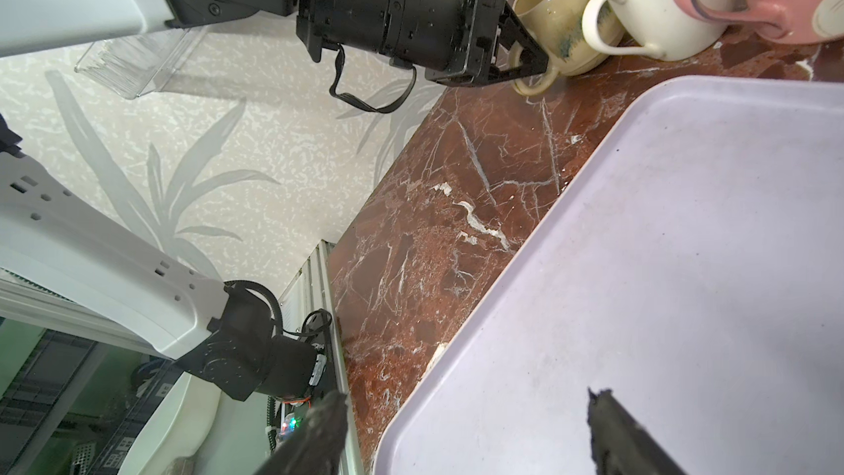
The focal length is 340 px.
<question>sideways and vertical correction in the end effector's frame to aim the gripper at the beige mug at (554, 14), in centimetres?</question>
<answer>Right by 8.4 cm, then up by 10.3 cm.</answer>
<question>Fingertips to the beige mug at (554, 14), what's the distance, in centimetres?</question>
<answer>Roughly 30.5 cm.</answer>
